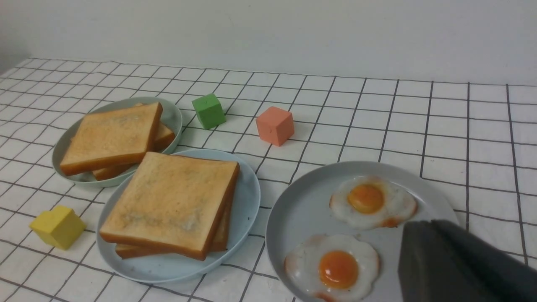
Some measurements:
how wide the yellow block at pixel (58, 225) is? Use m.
About 0.049 m across.
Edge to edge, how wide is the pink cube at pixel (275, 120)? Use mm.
That'd be about 56 mm.
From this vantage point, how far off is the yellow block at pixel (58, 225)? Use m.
Estimated at 0.429 m.
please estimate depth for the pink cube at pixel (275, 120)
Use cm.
50.1 cm or so.
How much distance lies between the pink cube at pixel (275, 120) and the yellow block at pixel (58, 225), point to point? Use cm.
About 28.2 cm.
